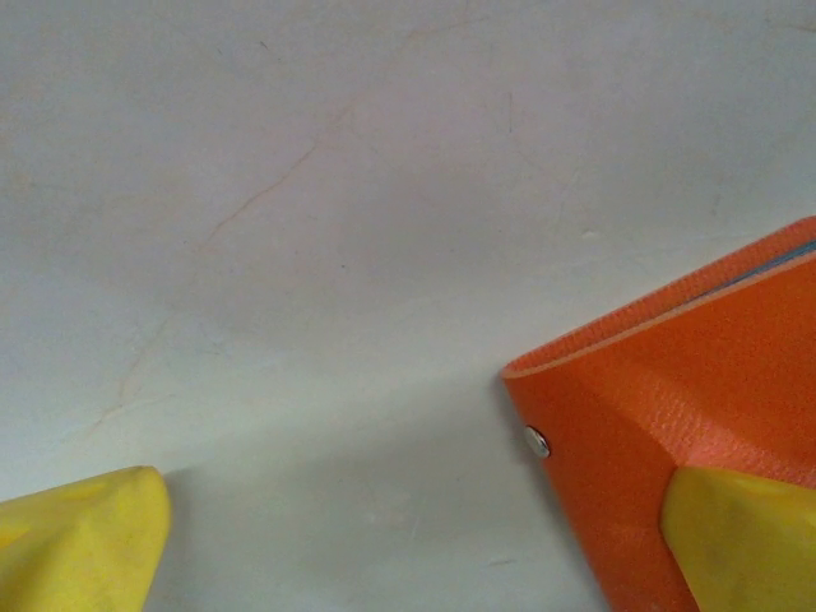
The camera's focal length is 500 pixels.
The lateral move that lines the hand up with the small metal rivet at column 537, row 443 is 0.02 m right.
